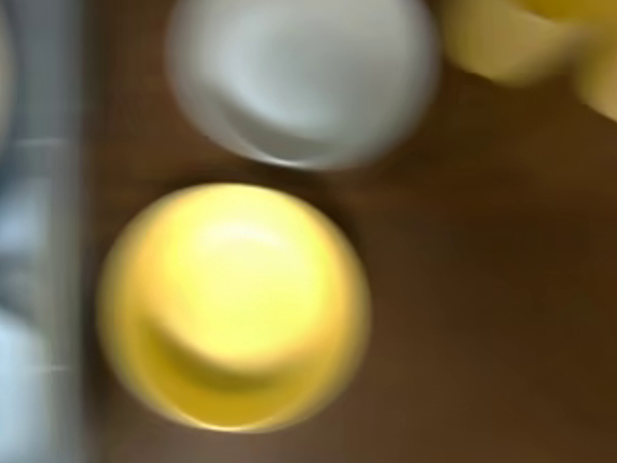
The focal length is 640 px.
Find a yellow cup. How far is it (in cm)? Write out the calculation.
Pixel: (233, 288)
Edges: (99, 307), (367, 307)
Span in pixels = 367 - 99 = 268 px
Physical span ≈ 14.8 cm
Depth = focal length * physical span / span in pixels = 640 * 14.8 / 268 = 35.3 cm
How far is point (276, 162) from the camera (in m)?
0.36
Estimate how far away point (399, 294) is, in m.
0.35
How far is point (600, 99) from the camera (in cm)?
35.1
